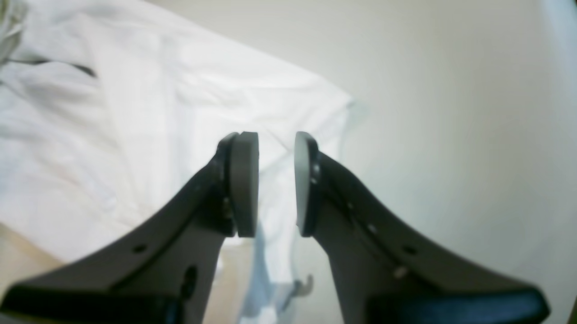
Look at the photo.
Does pixel (542, 75) lie beyond 70 cm of the camera? True or false?
False.
Does pixel (284, 310) lie beyond 13 cm of the camera? True or false?
True.
Does pixel (426, 38) lie beyond 50 cm of the camera? True or false?
False.
Does pixel (573, 138) lie beyond 10 cm of the camera? True or false?
True.
Does pixel (317, 101) lie beyond 10 cm of the camera? True or false?
True.
Does pixel (318, 176) lie beyond 14 cm of the camera? True or false?
False.
Find the distance between pixel (419, 101) and the camera. In cm, please.
About 29.0 cm.
